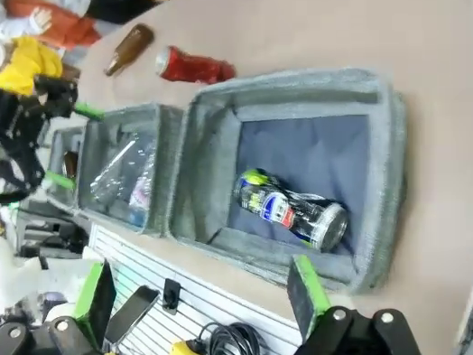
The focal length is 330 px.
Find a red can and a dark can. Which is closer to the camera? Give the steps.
Red can: pixel (176, 65), depth ≈ 46.5 cm
Dark can: pixel (312, 217), depth ≈ 32.3 cm
Comparison: 32.3 < 46.5
Answer: dark can
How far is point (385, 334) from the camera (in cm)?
8.4
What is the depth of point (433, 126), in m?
0.281
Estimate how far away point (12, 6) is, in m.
1.029
